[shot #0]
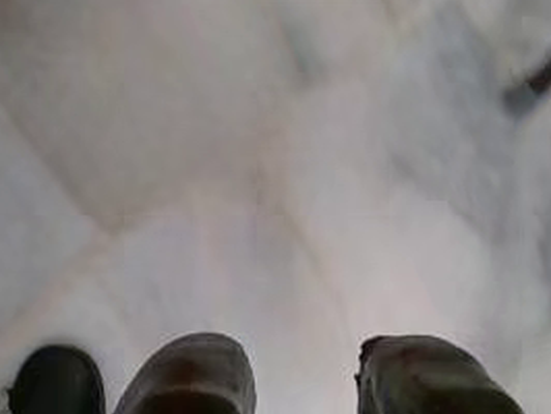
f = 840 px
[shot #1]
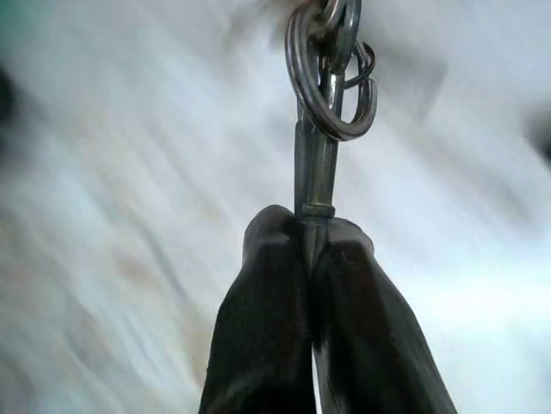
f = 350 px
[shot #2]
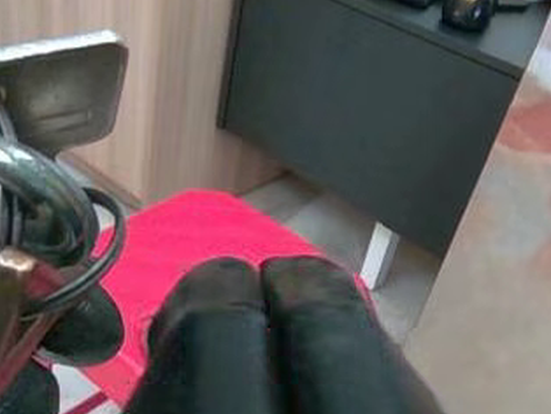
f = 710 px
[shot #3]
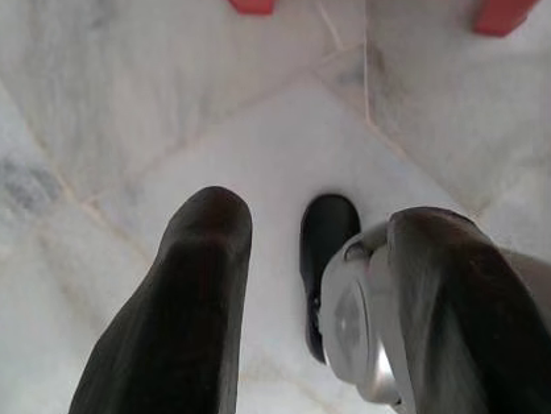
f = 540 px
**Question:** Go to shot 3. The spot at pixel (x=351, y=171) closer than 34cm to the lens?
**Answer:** no

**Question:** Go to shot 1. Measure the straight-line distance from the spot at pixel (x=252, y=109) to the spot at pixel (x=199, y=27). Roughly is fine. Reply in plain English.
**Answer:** Somewhere around 27cm.

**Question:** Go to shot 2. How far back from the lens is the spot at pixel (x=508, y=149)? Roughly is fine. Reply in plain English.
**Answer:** It's roughly 31cm from the lens.

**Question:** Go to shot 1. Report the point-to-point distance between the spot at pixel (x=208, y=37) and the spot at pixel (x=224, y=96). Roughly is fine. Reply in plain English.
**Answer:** Just about 15cm.

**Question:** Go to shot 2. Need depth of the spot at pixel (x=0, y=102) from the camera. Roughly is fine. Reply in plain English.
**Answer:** 11cm from the camera.

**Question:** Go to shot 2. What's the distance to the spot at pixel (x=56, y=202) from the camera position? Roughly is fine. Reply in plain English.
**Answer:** Roughly 9cm from the viewpoint.

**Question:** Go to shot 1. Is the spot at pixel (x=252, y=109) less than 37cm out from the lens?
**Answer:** no

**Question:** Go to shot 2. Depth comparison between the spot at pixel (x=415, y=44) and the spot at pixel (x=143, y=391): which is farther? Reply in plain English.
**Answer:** Looks like the spot at pixel (x=415, y=44).

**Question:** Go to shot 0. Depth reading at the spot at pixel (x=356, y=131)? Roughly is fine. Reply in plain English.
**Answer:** 68cm or so.

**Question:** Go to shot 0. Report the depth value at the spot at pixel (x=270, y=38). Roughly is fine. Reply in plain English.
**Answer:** It's 67cm away.

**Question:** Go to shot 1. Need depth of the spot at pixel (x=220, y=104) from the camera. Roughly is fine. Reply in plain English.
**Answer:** Somewhere near 89cm.

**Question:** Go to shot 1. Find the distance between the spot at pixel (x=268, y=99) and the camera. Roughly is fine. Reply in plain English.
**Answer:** I'd estimate 81cm.

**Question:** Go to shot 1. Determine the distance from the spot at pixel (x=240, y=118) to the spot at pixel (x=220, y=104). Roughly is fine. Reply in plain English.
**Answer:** Somewhere around 7cm.

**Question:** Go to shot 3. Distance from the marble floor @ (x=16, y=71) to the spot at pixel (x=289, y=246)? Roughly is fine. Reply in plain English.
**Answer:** About 39cm.

